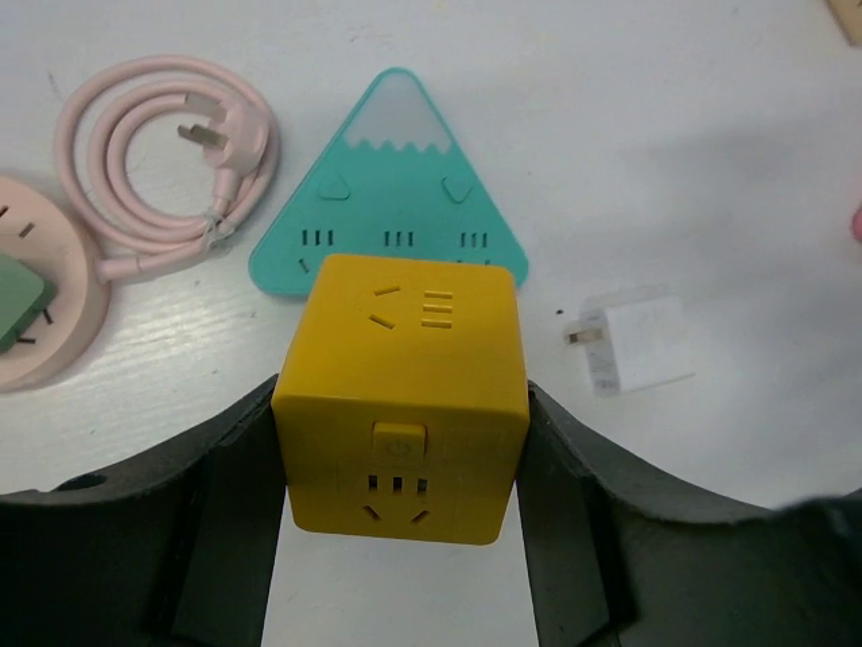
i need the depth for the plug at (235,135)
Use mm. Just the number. 256
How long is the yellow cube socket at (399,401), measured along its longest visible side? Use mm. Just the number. 78
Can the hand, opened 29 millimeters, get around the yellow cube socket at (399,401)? No
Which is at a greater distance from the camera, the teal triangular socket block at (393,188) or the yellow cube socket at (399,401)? teal triangular socket block
